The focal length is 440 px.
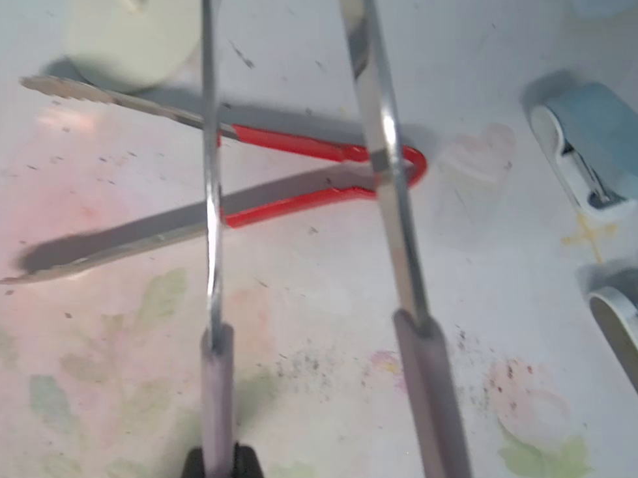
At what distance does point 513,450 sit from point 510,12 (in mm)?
238

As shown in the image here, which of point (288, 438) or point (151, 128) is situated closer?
point (288, 438)

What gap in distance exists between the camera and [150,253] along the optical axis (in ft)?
0.999

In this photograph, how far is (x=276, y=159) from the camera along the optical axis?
30.4 cm

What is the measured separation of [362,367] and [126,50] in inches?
11.06

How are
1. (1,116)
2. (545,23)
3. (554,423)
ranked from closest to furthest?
(554,423), (545,23), (1,116)

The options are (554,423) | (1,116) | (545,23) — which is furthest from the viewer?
(1,116)

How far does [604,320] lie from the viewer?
0.887 ft

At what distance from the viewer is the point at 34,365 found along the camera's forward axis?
30.5cm

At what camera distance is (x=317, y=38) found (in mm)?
311

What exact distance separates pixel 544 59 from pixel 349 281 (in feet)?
0.550

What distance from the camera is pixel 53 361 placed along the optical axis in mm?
304

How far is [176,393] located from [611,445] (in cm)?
24.2

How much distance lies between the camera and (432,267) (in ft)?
0.945

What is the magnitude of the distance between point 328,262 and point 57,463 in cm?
24.1

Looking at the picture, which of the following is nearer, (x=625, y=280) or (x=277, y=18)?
(x=625, y=280)

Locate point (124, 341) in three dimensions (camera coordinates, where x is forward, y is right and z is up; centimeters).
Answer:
(30.0, -14.2, -7.1)

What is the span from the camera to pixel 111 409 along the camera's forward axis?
0.971 ft

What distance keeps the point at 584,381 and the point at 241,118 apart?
24.3cm

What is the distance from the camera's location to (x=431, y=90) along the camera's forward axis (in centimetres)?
30.0

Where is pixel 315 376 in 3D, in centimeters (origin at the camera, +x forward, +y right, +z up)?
(28.7, -0.6, -8.0)

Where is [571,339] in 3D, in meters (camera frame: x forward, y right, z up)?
(0.279, 0.128, -0.049)

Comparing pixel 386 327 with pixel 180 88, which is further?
pixel 180 88
